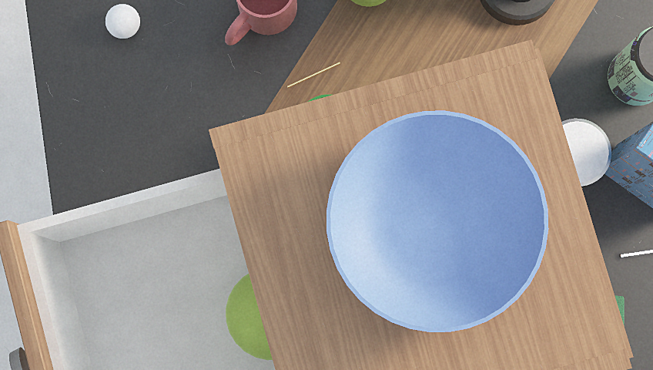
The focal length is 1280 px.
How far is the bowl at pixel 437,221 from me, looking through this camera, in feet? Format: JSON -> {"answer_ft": 3.2}
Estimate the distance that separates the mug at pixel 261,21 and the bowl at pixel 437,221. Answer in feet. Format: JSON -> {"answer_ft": 1.8}
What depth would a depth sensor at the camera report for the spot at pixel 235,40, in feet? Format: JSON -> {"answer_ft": 4.8}
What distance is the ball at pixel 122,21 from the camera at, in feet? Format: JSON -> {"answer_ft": 4.8}
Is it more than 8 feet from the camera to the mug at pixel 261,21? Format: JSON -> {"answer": false}
